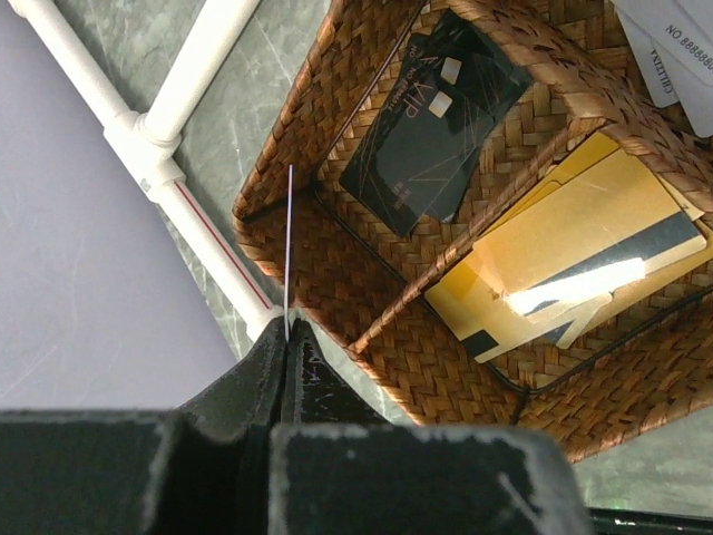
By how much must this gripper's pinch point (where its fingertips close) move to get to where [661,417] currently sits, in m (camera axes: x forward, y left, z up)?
(0.029, -0.126, -0.034)

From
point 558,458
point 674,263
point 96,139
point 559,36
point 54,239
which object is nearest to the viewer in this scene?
point 558,458

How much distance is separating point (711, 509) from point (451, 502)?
0.313 meters

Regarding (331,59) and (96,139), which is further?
(96,139)

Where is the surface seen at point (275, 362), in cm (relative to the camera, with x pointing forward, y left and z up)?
(10.2, 1.7, -2.0)

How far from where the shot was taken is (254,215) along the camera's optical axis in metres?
0.258

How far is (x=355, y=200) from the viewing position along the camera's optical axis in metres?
0.296

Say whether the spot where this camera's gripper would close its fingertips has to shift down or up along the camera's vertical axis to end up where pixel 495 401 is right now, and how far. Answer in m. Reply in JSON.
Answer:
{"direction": "down", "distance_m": 0.057}

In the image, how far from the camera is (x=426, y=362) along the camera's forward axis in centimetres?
27.1

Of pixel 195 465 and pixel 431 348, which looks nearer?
pixel 195 465

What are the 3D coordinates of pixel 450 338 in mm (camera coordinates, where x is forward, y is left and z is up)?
(297, -56, -43)

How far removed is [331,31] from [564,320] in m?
0.182

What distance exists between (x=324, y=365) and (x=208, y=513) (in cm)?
5.7

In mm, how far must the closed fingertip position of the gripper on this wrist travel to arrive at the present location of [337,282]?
129

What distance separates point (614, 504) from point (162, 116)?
0.379m

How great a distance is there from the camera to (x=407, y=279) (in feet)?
0.998

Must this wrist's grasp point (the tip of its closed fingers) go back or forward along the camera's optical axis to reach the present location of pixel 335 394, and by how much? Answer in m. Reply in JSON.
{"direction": "back", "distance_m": 0.062}

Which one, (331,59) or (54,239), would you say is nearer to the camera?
(331,59)

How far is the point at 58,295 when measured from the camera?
1.177ft

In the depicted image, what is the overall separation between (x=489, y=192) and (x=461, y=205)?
17mm

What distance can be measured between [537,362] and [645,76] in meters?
0.152

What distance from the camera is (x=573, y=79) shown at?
0.153 meters

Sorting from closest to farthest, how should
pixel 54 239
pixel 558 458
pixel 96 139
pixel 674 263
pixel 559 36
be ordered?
pixel 558 458
pixel 559 36
pixel 674 263
pixel 54 239
pixel 96 139

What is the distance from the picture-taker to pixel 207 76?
12.09 inches

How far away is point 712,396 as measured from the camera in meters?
0.166

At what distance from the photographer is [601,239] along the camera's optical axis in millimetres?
233

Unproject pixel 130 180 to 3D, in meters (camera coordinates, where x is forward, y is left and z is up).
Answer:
(0.426, 0.208, 0.081)
